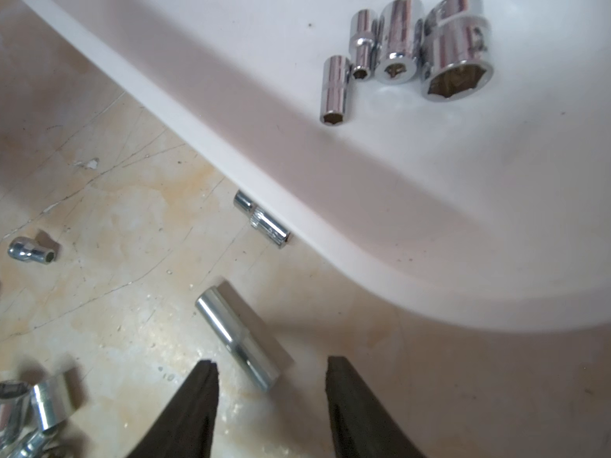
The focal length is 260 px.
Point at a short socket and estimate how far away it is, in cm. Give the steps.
Position in the image: (400, 22)
Edge pixels: (379, 40), (420, 43)
Size in pixels = √((420 − 379)² + (43 − 40)²) = 41 px
Physical size ≈ 1.7 cm
Depth = focal length × physical size ÷ size in pixels = 260 × 1.7 ÷ 41 = 10.8 cm
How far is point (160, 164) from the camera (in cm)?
13.8
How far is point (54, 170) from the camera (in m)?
0.148
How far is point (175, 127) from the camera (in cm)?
6.3
